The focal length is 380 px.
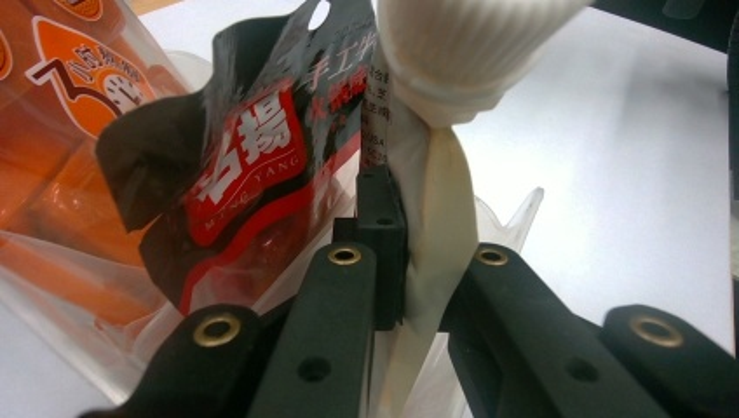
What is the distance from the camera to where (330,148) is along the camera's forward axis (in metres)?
0.12

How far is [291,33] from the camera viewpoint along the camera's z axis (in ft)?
0.28

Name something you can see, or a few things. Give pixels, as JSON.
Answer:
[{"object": "ribbed white cap", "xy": [469, 44]}]

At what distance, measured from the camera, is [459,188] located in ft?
0.24

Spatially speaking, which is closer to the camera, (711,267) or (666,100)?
(711,267)

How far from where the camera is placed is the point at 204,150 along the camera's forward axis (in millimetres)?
77

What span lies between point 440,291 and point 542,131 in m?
0.28

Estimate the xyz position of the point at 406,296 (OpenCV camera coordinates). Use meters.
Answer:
(0.008, 0.019, 0.082)

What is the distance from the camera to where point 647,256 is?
23.8 cm

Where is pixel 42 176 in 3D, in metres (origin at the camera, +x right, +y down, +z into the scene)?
(-0.089, -0.009, 0.102)

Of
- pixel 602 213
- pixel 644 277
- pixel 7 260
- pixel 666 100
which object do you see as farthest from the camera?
pixel 666 100

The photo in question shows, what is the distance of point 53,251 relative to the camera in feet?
0.33

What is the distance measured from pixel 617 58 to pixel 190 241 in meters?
0.49

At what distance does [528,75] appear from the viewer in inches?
14.49

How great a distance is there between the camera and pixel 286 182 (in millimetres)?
112

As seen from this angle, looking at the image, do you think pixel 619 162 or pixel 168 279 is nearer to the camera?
pixel 168 279

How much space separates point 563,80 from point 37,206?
0.41 metres

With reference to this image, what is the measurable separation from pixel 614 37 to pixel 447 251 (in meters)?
0.51
